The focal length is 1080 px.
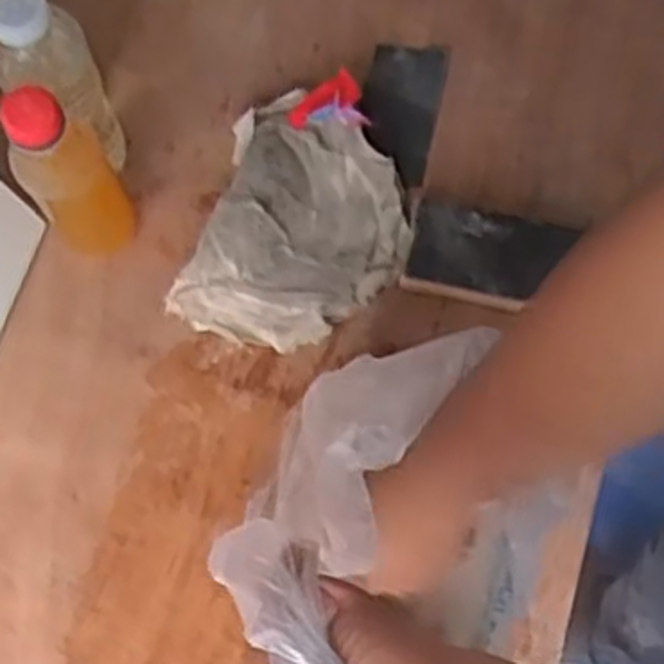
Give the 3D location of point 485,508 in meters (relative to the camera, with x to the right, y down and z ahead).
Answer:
(0.070, 0.080, 0.491)

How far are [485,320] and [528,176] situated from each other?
0.107m

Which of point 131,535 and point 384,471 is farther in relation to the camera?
point 131,535

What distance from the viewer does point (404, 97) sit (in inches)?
28.64

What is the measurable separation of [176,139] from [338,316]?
17.2 cm

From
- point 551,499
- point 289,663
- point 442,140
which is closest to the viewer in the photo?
point 289,663

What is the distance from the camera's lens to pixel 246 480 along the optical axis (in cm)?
67.4

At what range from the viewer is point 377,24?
745mm

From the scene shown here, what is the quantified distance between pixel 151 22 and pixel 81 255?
7.58 inches

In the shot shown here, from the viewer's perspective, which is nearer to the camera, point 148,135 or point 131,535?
point 131,535

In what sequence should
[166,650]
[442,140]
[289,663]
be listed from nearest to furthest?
1. [289,663]
2. [166,650]
3. [442,140]

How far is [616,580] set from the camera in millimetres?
1160

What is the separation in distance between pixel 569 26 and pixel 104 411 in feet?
1.344

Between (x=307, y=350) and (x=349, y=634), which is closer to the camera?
(x=349, y=634)

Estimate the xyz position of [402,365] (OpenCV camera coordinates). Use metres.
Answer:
(0.035, 0.017, 0.536)

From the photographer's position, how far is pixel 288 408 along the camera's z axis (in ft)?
2.220

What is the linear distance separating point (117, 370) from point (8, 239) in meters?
0.109

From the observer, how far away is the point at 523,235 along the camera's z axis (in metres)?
0.688

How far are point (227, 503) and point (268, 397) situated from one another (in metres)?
0.071

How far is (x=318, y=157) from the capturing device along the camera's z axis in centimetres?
70.5

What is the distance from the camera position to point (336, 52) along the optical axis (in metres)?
0.749

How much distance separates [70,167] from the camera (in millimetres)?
590

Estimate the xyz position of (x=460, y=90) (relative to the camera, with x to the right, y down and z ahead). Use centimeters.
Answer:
(8.7, -16.3, 72.8)
